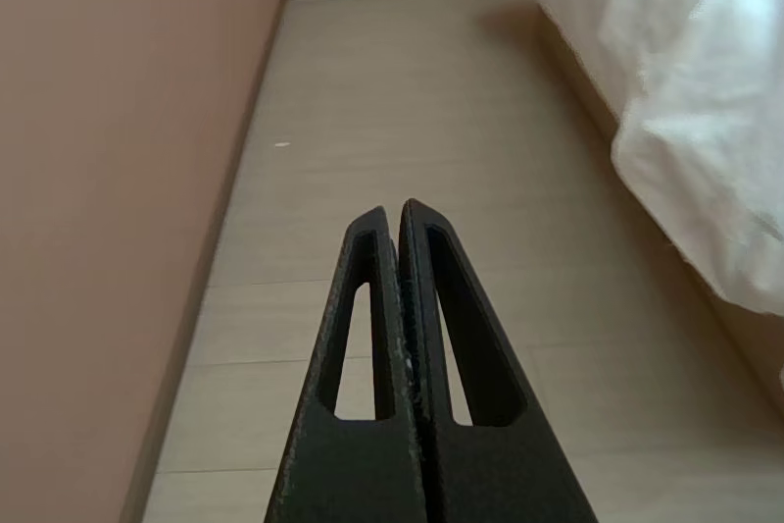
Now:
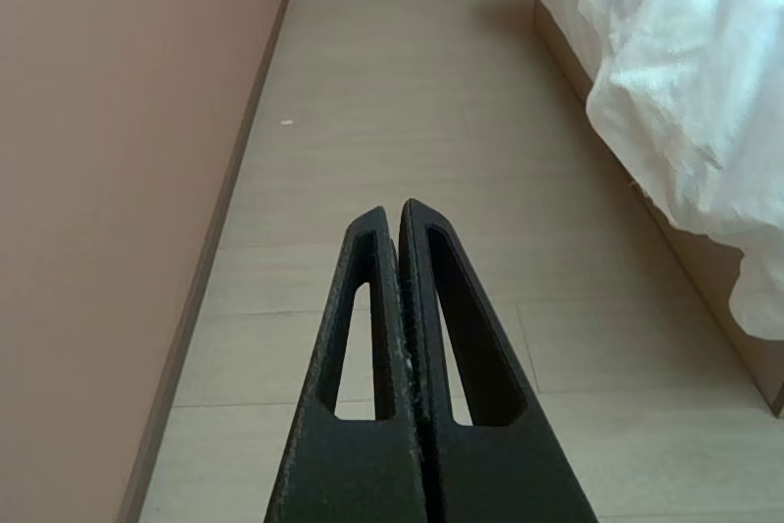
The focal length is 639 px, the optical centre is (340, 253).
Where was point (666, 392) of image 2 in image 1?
[699, 454]
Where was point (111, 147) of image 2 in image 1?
[80, 196]
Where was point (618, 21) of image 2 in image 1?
[649, 55]
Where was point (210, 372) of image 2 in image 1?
[198, 430]
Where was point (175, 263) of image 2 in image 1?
[159, 311]
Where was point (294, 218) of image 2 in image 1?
[289, 251]
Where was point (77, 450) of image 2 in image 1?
out of view
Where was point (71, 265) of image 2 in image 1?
[31, 339]
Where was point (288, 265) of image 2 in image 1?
[283, 305]
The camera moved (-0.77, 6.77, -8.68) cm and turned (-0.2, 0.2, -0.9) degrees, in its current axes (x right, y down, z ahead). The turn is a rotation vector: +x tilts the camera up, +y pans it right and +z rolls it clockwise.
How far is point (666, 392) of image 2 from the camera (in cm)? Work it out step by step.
In image 1: (699, 454)
Lens distortion: small
Corrected for the turn = (699, 454) rotated by (0.2, -0.2, 0.9) degrees = (693, 457)
Parallax in y = 457 − 392 = 65 px
Pixels from centre = 457 − 253 = 204 px
Depth = (focal length × move down − pixels from centre × move ahead) ÷ parallax = (639 × 6.77 − 204 × (-8.68)) ÷ 65 = (4326.03 − (-1770.72)) ÷ 65 = 6096.75 ÷ 65 = 93.8 cm
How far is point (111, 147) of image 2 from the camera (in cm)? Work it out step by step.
In image 1: (80, 196)
Lens distortion: small
Corrected for the turn = (80, 196) rotated by (0.2, -0.2, 0.9) degrees = (78, 190)
Parallax in y = 190 − 147 = 43 px
Pixels from centre = 190 − 253 = -63 px
Depth = (focal length × move down − pixels from centre × move ahead) ÷ parallax = (639 × 6.77 − (-63) × (-8.68)) ÷ 43 = (4326.03 − 546.84) ÷ 43 = 3779.19 ÷ 43 = 87.9 cm
